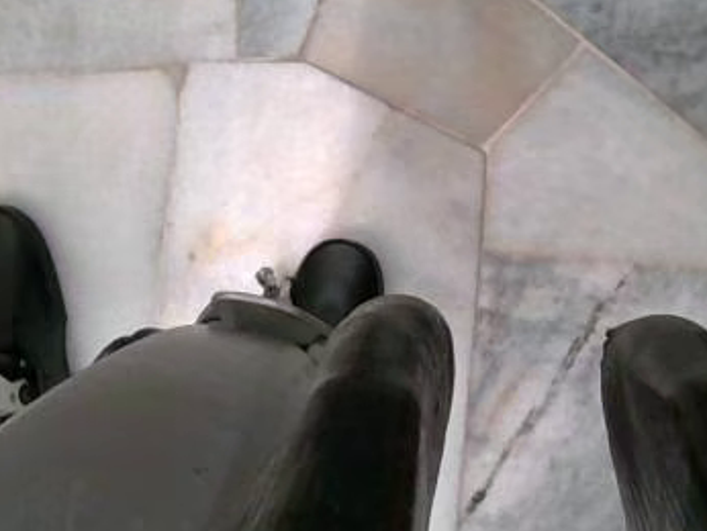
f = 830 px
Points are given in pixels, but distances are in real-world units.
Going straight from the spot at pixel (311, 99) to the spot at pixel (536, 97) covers 17 centimetres.
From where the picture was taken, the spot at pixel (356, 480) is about 6 centimetres away.
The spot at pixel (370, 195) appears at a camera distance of 65 centimetres.
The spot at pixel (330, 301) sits 63 centimetres from the camera.
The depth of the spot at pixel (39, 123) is 66 centimetres.
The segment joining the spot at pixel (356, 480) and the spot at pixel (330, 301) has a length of 57 centimetres.
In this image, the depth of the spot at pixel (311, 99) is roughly 65 centimetres.
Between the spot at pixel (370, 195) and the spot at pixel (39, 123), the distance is 25 centimetres.
